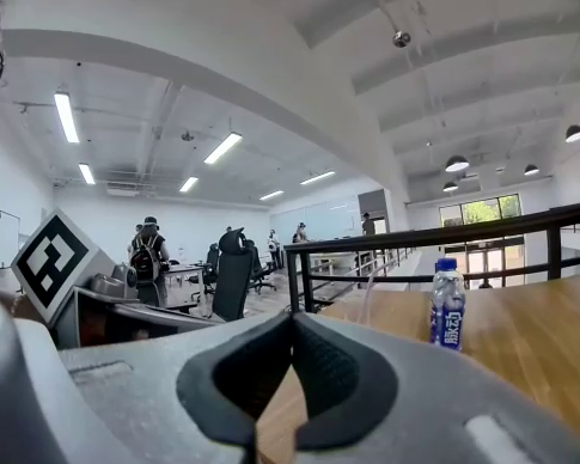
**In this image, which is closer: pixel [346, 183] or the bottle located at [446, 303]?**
bottle located at [446, 303]

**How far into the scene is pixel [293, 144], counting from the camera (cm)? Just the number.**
465.6

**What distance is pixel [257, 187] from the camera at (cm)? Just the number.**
690.8

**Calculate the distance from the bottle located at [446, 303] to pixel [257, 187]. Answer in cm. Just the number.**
707.2

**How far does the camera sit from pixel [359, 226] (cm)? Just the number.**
577.4

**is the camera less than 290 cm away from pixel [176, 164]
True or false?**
False

